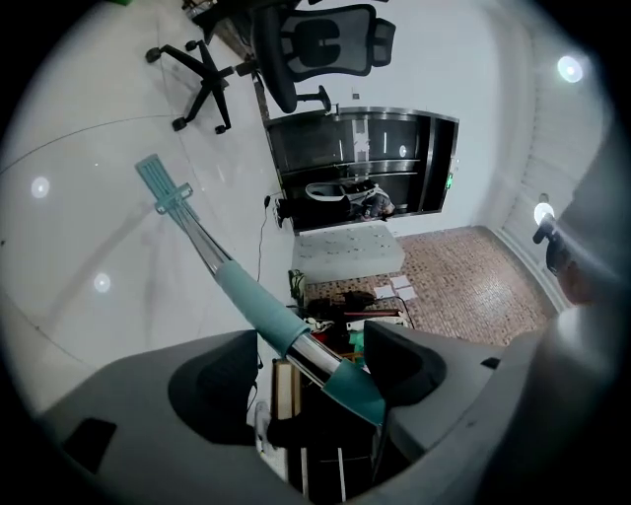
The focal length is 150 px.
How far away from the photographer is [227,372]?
0.07m

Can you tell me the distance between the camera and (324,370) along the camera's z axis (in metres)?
0.09

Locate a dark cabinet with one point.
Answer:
[360,163]

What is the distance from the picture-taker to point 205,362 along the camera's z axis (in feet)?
0.18

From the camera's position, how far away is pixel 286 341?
10.1 cm
